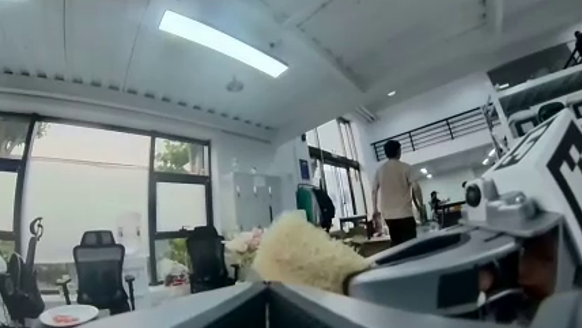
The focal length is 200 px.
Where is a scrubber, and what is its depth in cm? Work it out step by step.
Location: (303, 253)
Edges: (262, 232), (343, 288)
Apparent size = sqrt((343 - 262)^2 + (288 - 232)^2) = 98 px
Actual size ≈ 6.9 cm
Distance = focal length * actual size / apparent size = 200 * 6.9 / 98 = 14.1 cm
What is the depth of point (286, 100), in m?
2.986
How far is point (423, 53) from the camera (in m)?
1.962
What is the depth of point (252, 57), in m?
1.625
